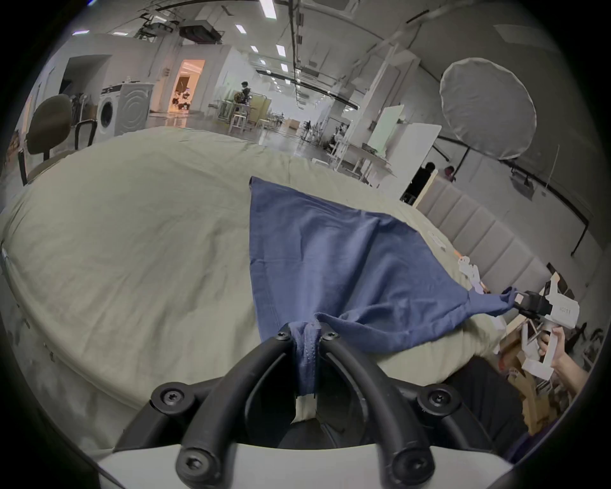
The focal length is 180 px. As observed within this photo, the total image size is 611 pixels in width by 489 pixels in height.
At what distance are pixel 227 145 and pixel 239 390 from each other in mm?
857

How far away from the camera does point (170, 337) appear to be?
0.12 meters

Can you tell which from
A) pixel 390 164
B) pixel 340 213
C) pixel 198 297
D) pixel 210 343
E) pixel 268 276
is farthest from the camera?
pixel 390 164

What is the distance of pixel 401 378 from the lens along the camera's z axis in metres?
0.17

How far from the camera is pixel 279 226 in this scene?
0.32 metres

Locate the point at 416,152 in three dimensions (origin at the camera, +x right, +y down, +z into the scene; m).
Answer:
(1.933, -1.631, 2.516)

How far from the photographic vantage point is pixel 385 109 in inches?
138.64

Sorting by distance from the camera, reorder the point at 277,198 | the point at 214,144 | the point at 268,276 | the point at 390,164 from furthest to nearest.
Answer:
the point at 390,164
the point at 214,144
the point at 277,198
the point at 268,276

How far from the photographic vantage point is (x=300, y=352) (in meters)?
0.09

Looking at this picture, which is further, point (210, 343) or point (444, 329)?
point (444, 329)

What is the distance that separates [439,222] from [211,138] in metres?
1.48

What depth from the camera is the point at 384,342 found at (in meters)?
0.18

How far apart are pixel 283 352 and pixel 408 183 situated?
3.23 meters

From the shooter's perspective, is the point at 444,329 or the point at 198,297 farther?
the point at 444,329

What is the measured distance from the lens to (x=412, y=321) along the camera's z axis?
9.68 inches

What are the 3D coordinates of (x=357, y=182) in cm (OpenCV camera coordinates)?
(31.2, -38.0, 103.0)

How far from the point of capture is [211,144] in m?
0.61

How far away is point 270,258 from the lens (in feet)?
0.82

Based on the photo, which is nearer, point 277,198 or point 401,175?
point 277,198

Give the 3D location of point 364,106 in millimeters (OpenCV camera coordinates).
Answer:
(1921, -4519, 4571)

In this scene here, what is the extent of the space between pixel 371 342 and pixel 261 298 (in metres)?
0.13

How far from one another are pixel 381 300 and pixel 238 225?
260 millimetres

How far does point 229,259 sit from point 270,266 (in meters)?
0.06
